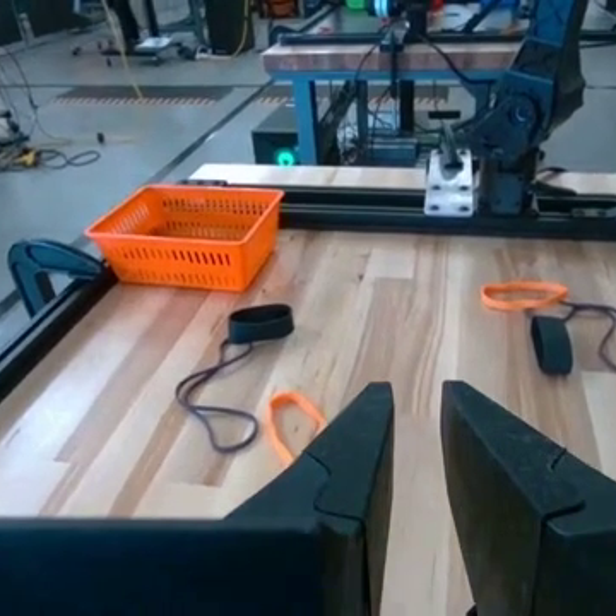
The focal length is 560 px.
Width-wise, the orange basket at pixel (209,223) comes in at 16.3cm.
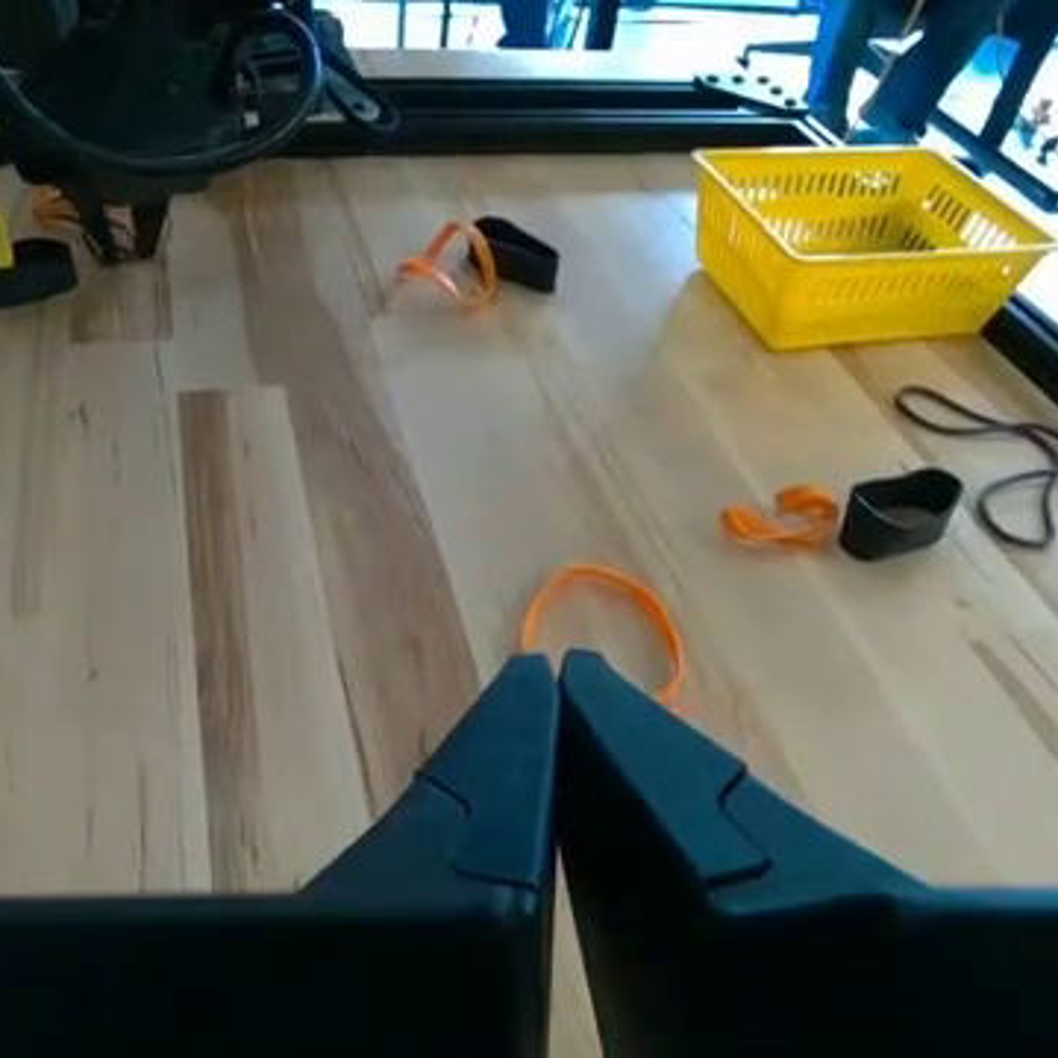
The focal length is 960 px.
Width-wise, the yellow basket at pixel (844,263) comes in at 16.8cm.
